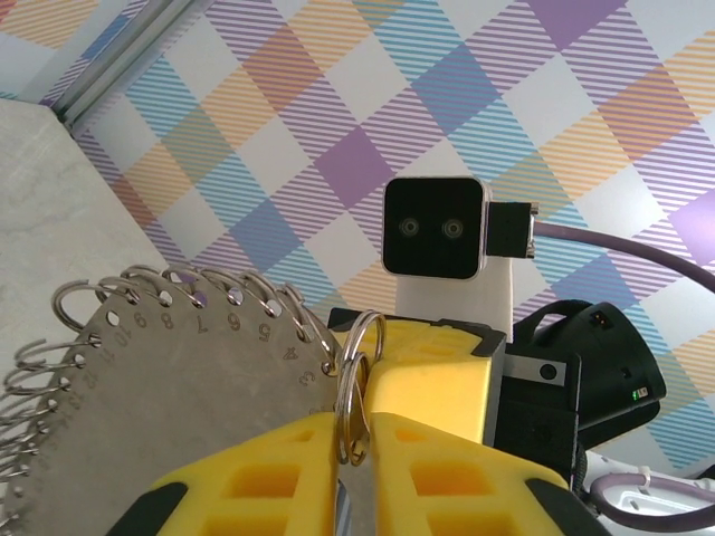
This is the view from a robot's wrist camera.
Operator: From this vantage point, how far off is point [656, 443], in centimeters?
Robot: roughly 66.4 centimeters
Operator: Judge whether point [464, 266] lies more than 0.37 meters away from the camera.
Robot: no
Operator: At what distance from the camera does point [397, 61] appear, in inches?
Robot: roughly 23.8 inches
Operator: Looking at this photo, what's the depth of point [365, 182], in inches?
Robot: roughly 25.5 inches
